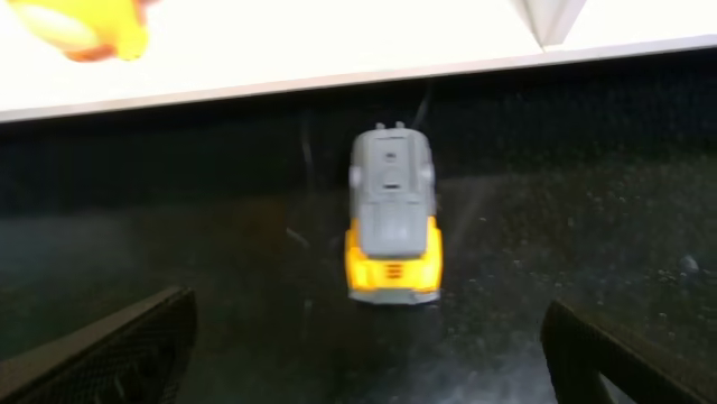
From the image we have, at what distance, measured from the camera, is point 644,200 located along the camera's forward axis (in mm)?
261

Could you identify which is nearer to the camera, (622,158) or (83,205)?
(622,158)

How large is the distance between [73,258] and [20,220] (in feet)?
0.227

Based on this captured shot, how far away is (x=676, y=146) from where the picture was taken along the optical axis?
27.5cm

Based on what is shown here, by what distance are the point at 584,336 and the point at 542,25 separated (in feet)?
0.637

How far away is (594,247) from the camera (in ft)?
0.825

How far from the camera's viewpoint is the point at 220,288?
265mm

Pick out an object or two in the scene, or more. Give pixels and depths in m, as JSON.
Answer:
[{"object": "truck", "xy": [391, 219], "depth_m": 0.202}]

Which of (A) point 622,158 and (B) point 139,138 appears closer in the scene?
(A) point 622,158

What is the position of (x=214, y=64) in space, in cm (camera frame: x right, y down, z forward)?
(-8.7, -8.8, 23.1)

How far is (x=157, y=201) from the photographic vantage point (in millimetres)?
300

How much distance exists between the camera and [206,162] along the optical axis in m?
0.310

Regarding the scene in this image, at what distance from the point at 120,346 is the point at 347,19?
0.739 feet

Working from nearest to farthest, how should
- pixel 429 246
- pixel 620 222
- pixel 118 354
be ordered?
pixel 118 354, pixel 429 246, pixel 620 222

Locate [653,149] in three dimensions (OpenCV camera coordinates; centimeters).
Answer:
(23.2, -4.1, 27.5)

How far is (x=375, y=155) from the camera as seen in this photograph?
218mm

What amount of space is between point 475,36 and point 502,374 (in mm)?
210

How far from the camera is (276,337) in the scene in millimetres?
248
